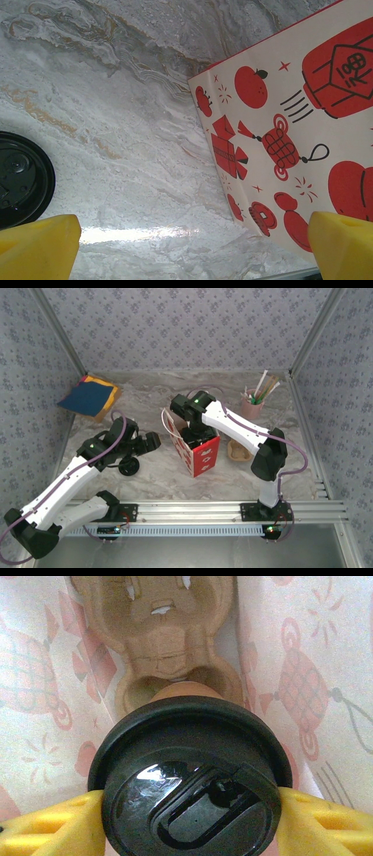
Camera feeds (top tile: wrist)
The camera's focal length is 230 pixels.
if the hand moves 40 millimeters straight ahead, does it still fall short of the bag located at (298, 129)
Yep
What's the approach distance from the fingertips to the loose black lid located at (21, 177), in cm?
About 10.3 centimeters
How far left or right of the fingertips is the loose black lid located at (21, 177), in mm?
Left: 158 millimeters
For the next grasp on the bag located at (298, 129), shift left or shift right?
Right
